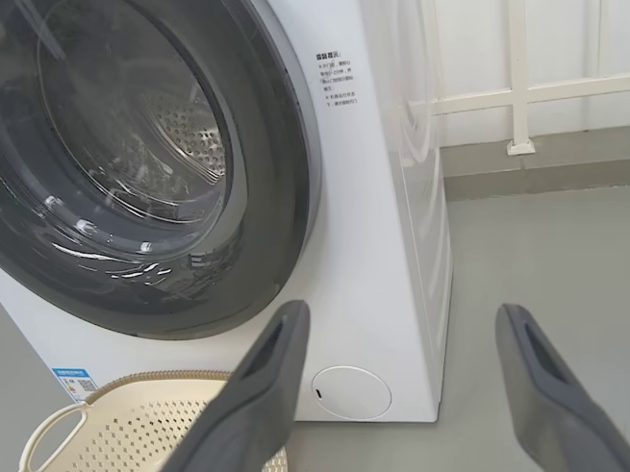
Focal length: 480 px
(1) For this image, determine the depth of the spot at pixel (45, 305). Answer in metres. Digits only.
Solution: 0.689
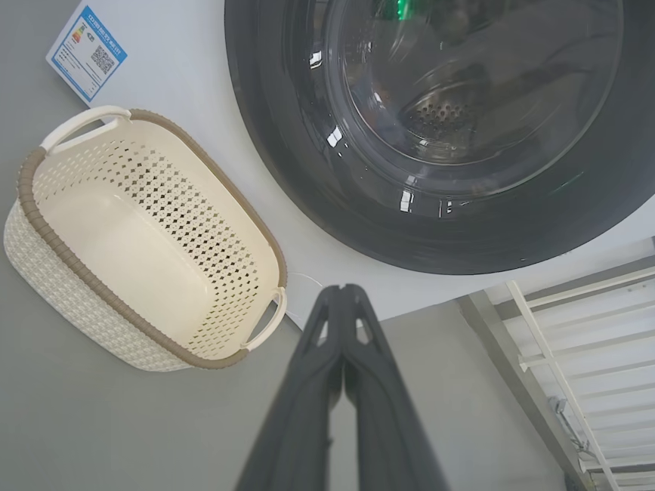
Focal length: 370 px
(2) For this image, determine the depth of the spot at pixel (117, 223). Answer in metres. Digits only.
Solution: 0.521
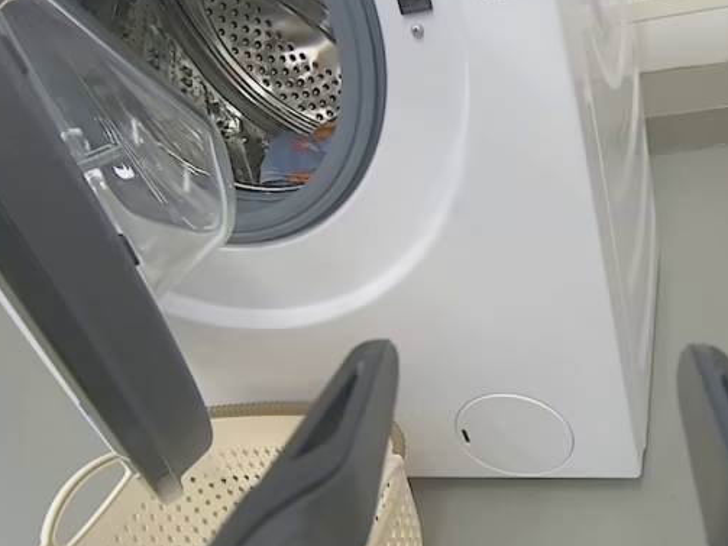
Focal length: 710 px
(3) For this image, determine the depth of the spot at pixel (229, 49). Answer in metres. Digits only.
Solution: 0.834
